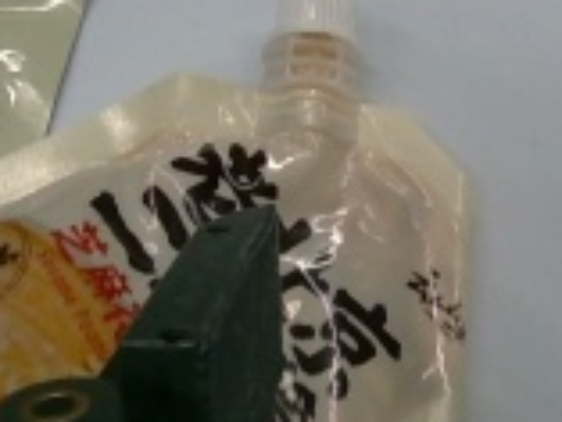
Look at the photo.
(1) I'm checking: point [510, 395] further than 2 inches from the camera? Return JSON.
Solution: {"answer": true}
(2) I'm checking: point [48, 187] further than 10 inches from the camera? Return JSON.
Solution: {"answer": false}
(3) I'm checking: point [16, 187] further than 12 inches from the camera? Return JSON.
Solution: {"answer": false}
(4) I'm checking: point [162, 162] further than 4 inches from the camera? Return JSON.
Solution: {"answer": true}
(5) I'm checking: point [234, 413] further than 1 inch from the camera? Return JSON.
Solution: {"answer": true}
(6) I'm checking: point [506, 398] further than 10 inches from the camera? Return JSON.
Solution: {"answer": false}
